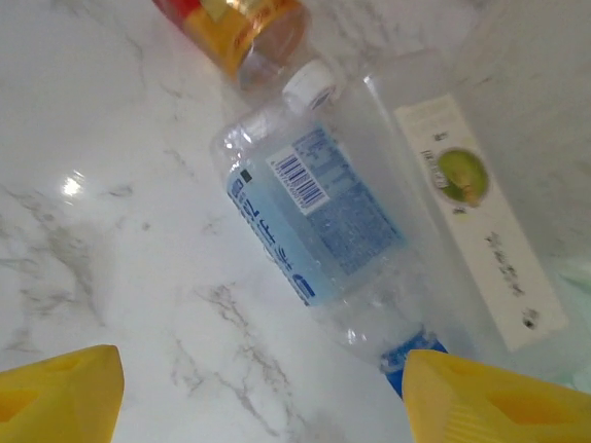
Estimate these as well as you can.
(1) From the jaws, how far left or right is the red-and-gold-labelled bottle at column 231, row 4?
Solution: left: 18 mm
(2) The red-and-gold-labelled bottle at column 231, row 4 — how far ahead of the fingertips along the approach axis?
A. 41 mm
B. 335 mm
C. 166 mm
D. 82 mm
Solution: C
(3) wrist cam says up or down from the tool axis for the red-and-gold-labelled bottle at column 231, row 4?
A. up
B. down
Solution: A
